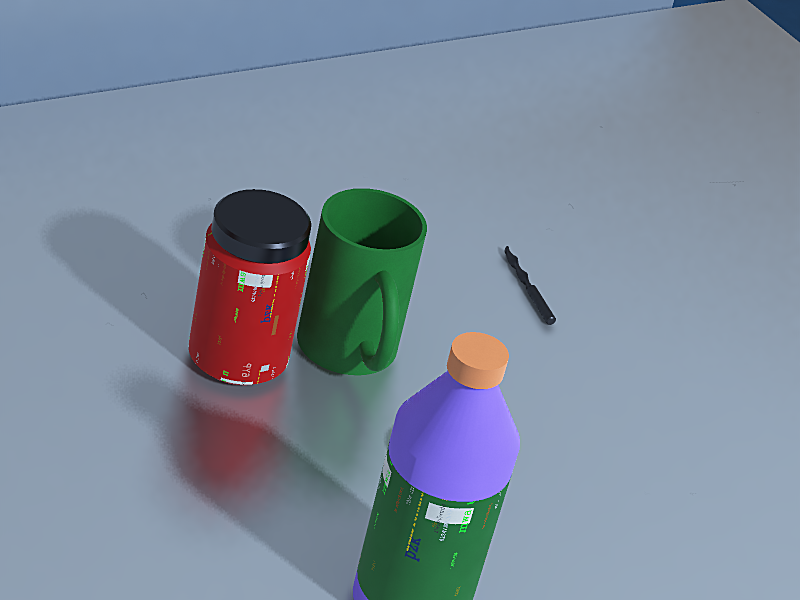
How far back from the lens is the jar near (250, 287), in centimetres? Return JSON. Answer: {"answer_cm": 114.8}
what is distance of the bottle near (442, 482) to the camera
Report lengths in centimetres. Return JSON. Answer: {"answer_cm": 98.7}
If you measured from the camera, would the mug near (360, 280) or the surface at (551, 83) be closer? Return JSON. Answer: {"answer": "mug near (360, 280)"}
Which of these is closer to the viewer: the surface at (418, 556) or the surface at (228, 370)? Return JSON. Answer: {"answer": "surface at (418, 556)"}
